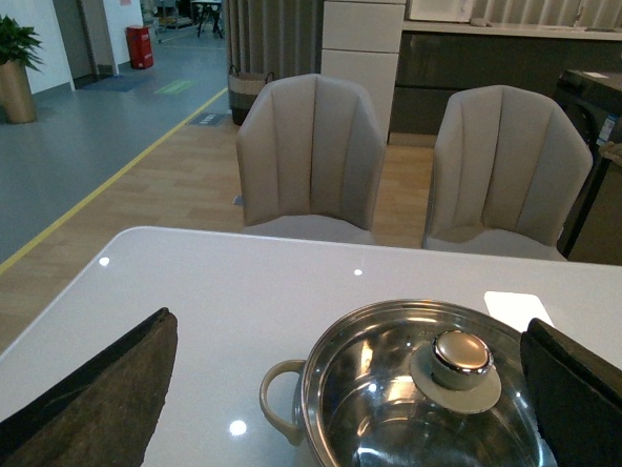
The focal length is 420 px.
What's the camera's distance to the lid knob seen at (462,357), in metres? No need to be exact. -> It's 0.31 metres away.
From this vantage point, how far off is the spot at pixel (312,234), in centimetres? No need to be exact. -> Depth: 140 centimetres.
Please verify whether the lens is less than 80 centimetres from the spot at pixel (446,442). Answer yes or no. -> Yes
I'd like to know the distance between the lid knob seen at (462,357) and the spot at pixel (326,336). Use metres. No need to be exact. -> Roughly 0.13 metres in a straight line.
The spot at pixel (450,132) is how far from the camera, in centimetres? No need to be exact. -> Its depth is about 126 centimetres.
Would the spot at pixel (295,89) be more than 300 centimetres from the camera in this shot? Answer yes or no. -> No
